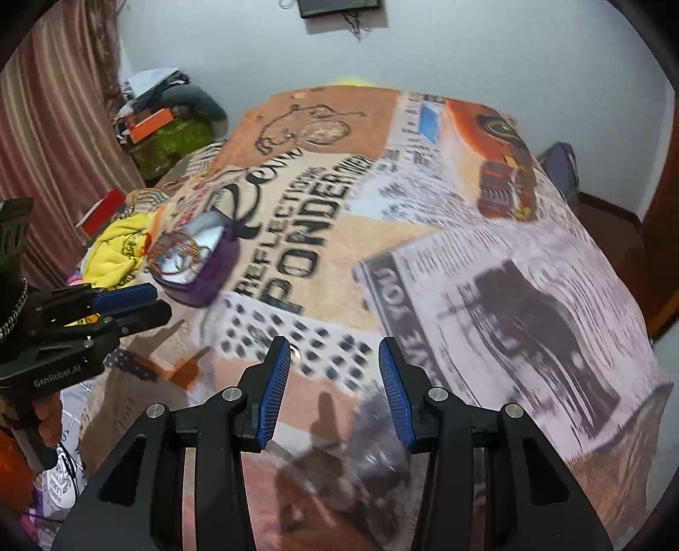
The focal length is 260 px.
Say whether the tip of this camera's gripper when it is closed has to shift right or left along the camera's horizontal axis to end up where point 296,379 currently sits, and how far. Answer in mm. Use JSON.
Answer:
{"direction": "left", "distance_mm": 27}

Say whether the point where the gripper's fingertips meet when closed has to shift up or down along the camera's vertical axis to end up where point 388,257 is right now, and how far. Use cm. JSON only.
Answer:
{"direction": "up", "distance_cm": 5.6}

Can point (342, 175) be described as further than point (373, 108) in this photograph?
No

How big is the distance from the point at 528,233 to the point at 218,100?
1847mm

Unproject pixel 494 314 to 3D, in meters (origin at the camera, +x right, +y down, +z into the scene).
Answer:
(0.130, 0.027, 0.180)

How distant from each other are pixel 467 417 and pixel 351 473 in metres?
0.111

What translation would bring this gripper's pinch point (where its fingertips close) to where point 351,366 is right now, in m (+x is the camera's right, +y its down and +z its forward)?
(0.013, 0.025, 0.051)

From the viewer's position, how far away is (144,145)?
116.0cm

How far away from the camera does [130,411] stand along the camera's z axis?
154 mm

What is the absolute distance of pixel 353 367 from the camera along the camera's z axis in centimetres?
18.0

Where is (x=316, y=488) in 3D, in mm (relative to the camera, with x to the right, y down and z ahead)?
(-10, 131, 127)

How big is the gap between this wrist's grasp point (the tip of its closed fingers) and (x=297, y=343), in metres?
0.075

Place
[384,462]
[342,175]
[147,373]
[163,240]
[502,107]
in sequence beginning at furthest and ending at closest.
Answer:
[502,107] → [342,175] → [163,240] → [147,373] → [384,462]

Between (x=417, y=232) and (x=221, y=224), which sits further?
(x=221, y=224)

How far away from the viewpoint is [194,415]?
0.226 ft

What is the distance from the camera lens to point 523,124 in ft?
2.989

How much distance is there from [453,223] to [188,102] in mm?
1707

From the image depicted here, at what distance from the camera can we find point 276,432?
0.153 meters

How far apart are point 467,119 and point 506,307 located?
1.785 feet

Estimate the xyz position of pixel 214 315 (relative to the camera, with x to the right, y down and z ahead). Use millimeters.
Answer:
(-103, 31, 214)

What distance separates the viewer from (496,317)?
178mm

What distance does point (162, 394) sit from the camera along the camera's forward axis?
16.4 cm

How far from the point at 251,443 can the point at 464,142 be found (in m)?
0.600

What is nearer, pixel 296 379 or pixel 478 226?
pixel 296 379

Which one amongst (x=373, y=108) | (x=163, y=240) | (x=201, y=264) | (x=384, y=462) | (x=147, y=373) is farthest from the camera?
(x=373, y=108)

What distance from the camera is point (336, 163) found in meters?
0.354

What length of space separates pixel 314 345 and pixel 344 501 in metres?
0.118
